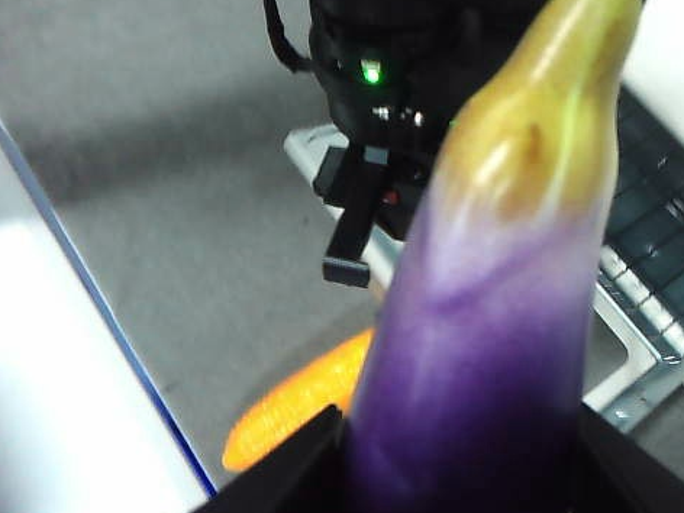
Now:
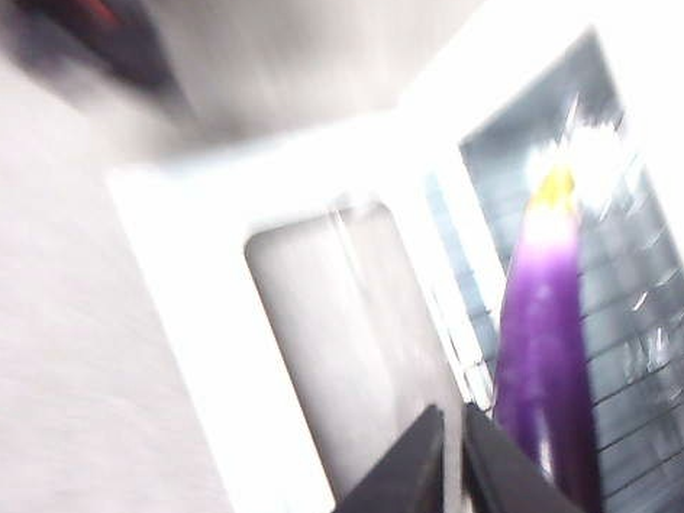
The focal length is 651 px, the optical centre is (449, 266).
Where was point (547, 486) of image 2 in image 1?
on the gripper
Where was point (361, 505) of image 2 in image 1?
on the gripper
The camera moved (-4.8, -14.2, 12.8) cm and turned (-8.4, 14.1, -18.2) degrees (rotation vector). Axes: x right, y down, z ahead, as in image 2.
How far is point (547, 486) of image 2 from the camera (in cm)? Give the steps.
Same point in image 1: it moves with the camera, so can't triangulate
Depth ≈ 8.8 cm
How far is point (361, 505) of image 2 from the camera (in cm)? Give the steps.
Same point in image 1: it moves with the camera, so can't triangulate
Depth ≈ 8.4 cm
